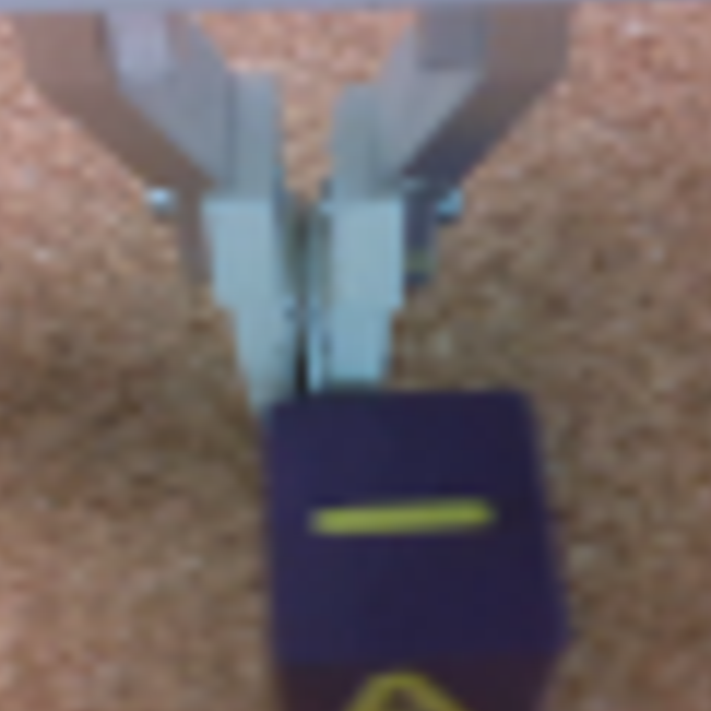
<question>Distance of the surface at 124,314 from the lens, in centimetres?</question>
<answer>20.7</answer>
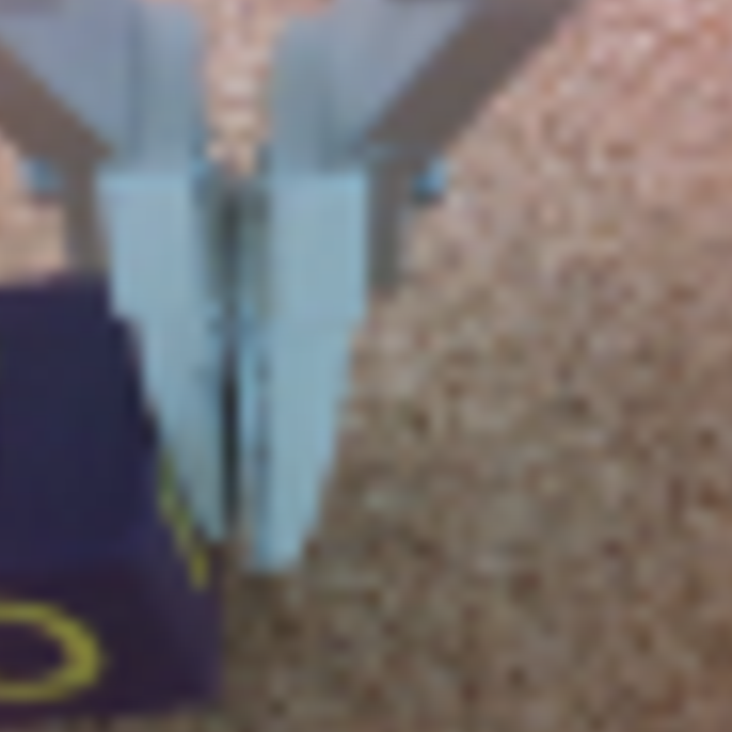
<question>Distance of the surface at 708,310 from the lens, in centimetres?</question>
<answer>22.6</answer>
